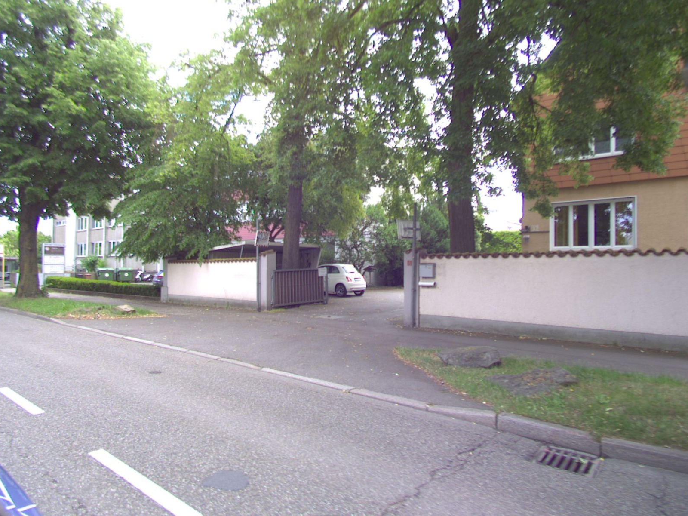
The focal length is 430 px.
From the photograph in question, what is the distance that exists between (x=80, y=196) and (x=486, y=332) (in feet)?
56.0

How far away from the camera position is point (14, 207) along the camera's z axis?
20.4 m

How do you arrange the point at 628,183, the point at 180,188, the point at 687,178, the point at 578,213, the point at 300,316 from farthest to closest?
1. the point at 180,188
2. the point at 578,213
3. the point at 628,183
4. the point at 687,178
5. the point at 300,316

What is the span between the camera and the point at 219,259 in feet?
51.8

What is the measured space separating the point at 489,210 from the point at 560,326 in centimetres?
664

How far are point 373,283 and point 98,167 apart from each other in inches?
739

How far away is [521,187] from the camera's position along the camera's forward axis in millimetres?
14583

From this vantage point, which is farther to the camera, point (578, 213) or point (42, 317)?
point (578, 213)

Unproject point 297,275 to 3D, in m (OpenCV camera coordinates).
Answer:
(-1.65, 0.60, 14.99)

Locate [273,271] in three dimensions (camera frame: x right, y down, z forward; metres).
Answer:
(-2.37, 0.44, 14.23)

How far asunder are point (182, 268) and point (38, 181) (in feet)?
22.4

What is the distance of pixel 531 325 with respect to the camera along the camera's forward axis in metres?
8.96

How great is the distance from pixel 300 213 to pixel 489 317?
812 cm

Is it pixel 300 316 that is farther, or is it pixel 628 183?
pixel 628 183

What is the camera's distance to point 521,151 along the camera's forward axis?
7.79 m

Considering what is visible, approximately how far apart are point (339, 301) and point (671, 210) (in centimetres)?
1205

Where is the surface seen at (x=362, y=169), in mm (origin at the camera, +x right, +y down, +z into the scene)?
(366, -1750, 8754)

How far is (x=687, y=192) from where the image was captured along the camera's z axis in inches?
580

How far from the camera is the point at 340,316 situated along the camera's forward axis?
12639 mm

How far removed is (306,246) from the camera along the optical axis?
59.7 ft

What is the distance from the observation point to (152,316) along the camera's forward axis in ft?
44.0

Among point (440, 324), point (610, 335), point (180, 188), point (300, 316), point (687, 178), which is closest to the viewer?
point (610, 335)

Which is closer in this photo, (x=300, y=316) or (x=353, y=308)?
(x=300, y=316)
